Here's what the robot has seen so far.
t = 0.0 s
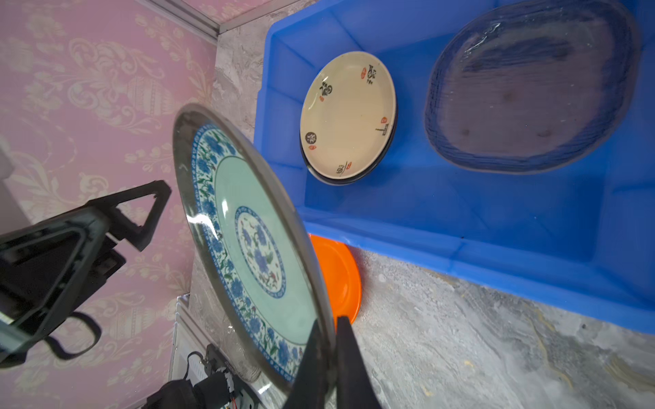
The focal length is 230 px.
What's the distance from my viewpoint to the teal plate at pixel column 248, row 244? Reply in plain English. The range from the camera to the teal plate at pixel column 248, row 244 is 5.7 inches.
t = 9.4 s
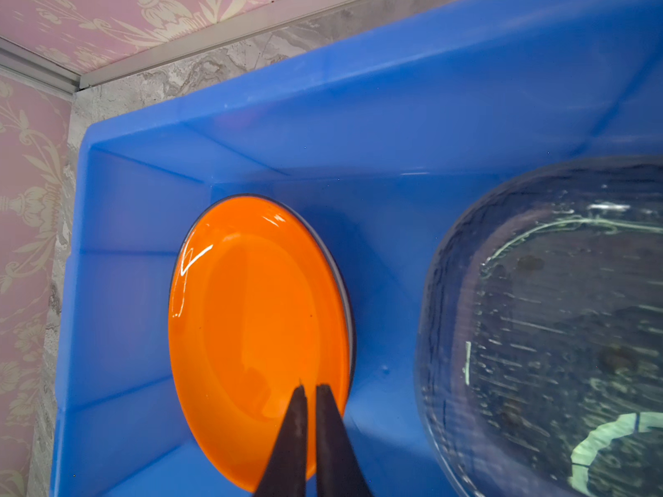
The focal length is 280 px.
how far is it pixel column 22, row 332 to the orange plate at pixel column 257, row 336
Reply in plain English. The actual distance between pixel column 22, row 332 and the orange plate at pixel column 257, row 336 is close to 22.2 inches.
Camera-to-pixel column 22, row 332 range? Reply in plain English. The z-distance from the camera to pixel column 22, row 332 is 17.6 inches.
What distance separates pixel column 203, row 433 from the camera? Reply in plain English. Along the camera's viewing axis, pixel column 203, row 433 is 6.9 inches out.
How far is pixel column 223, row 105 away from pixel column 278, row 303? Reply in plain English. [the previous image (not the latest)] The distance of pixel column 223, row 105 from pixel column 278, row 303 is about 21.7 inches.
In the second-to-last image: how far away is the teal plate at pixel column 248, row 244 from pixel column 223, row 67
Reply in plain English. The real-world distance between pixel column 223, row 67 and the teal plate at pixel column 248, row 244 is approximately 22.7 inches.
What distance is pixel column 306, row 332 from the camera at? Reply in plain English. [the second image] The distance from the camera to pixel column 306, row 332 comes out to 6.6 inches.
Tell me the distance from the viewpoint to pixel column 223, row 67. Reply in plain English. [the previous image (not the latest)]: Pixel column 223, row 67 is at a depth of 22.3 inches.
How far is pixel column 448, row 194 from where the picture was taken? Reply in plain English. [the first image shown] The z-distance from the camera to pixel column 448, row 194 is 10.1 inches.
